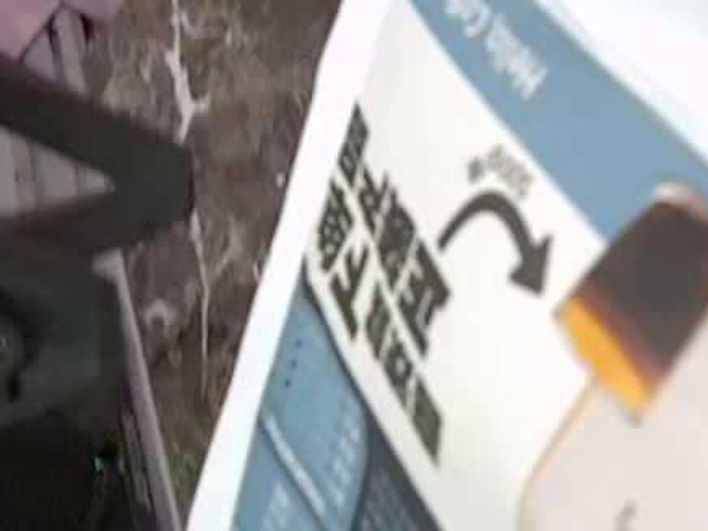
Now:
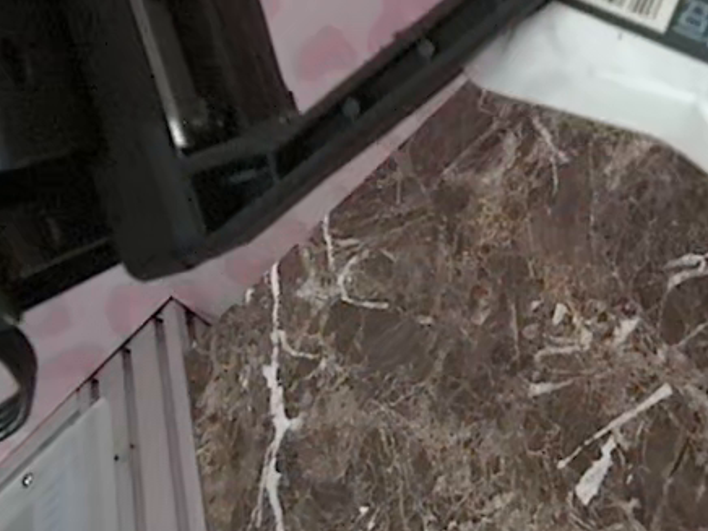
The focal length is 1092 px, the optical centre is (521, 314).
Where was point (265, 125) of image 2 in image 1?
moved
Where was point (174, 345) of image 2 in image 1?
[68, 50]
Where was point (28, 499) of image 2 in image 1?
out of view
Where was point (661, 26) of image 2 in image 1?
moved
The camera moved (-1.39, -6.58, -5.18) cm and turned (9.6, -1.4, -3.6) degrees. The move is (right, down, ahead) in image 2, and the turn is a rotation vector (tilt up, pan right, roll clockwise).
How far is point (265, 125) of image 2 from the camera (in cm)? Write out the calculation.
Same point in image 1: it moved, so can't triangulate
Estimated depth ≈ 17.0 cm
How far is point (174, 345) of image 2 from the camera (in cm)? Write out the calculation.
Same point in image 1: (68, 50)
Lens distortion: small, but non-square pixels can throw off triangulation
Estimated depth ≈ 67.6 cm
